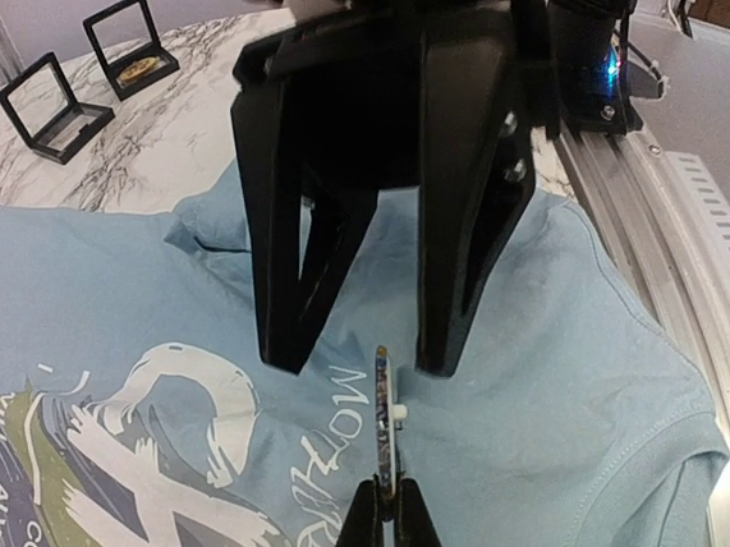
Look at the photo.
What's the camera's distance to the spot at [481, 369]? Measure in mm.
Answer:
about 181 mm
which is deeper the spot at [464, 92] or the spot at [650, 366]
Answer:
the spot at [650, 366]
Say which is nearer to the lens: the spot at [157, 210] or the spot at [496, 376].
Answer:
the spot at [496, 376]
depth from camera for the spot at [106, 10]
Measure in mm.
Answer:
about 327 mm
i need the depth for the spot at [427, 74]
Measure in mm.
Answer:
about 91 mm
